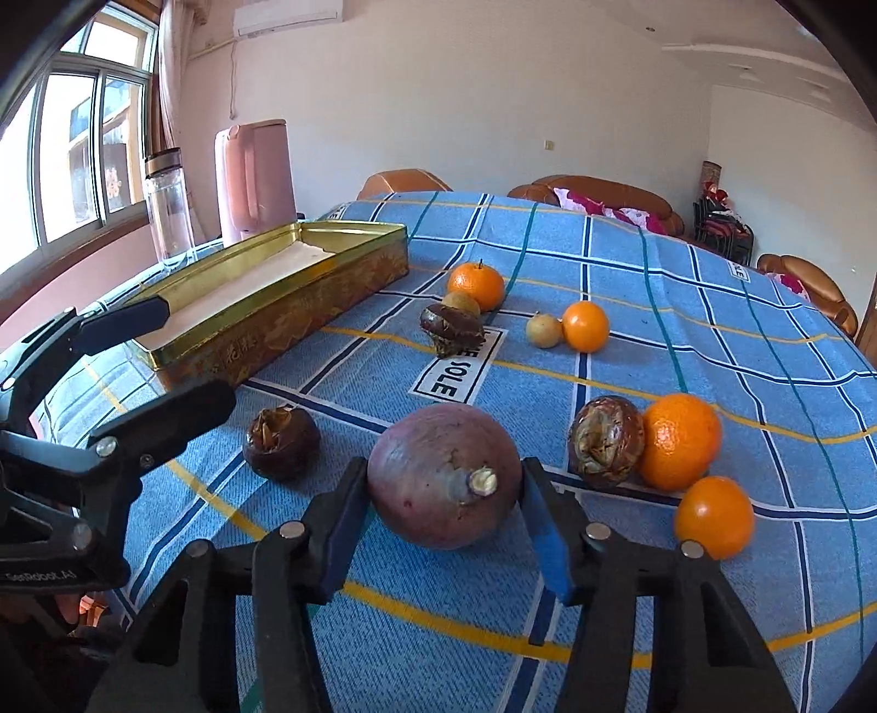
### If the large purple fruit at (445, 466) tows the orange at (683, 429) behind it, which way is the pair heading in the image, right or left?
left

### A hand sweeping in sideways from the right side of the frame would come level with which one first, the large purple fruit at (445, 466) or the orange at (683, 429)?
the orange

